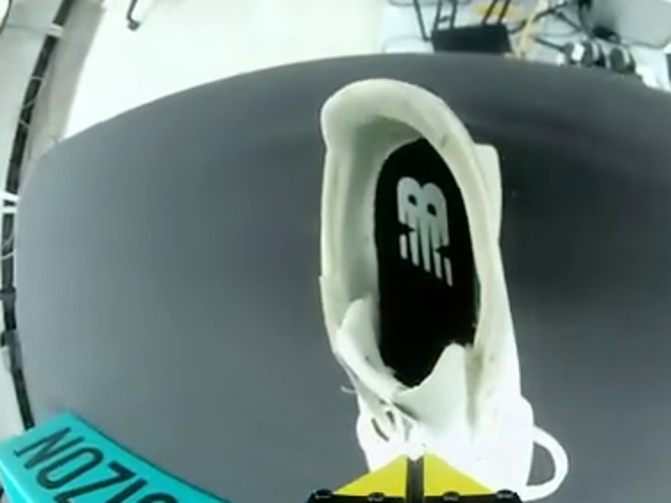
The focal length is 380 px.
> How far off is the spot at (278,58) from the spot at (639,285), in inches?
50.3
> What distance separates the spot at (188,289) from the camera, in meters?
0.314
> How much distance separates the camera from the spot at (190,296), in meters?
0.313
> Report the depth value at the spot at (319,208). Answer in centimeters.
26.6
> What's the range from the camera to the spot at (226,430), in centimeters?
30.2
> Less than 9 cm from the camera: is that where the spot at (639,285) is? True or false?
False.
